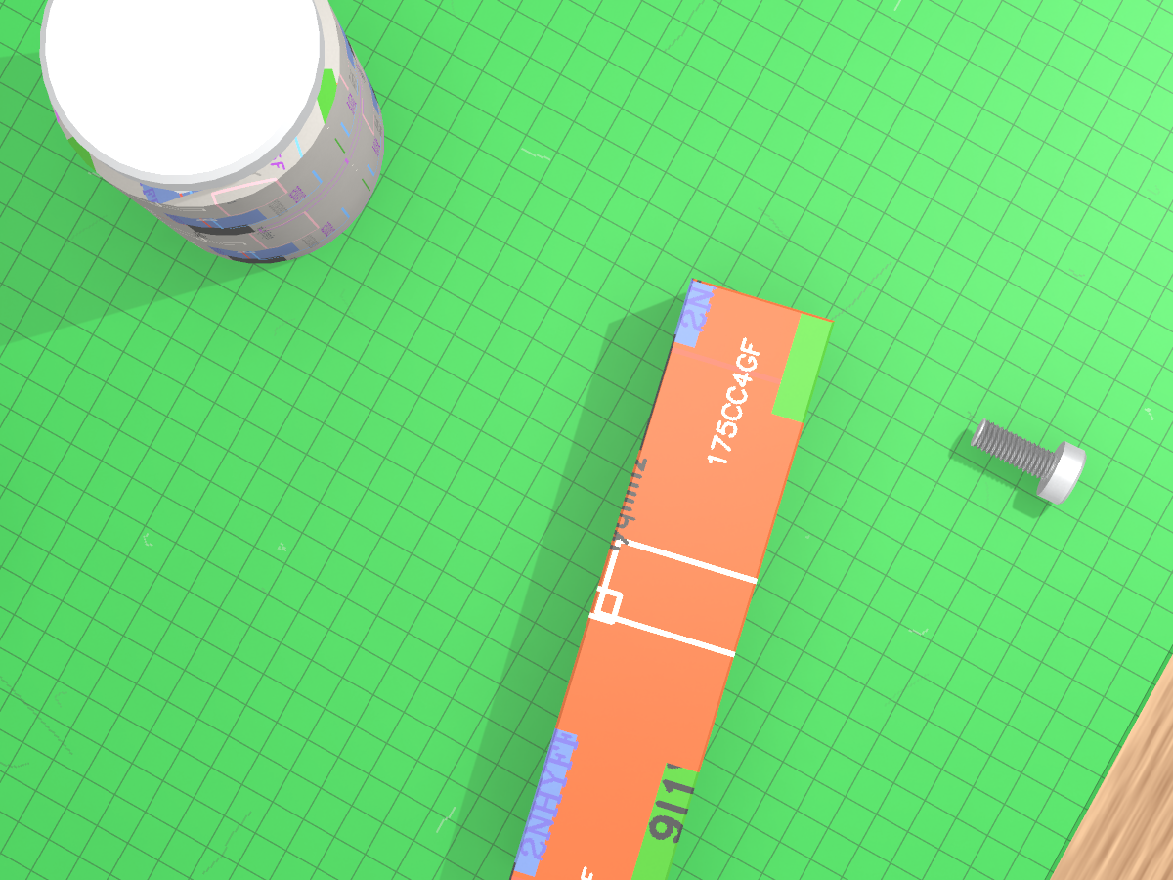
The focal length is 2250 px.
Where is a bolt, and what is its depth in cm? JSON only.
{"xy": [1034, 460], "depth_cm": 70.3}
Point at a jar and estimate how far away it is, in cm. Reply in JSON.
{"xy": [219, 116], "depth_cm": 57.8}
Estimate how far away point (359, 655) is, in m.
0.715
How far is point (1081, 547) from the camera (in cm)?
71.4
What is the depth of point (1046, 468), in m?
0.702
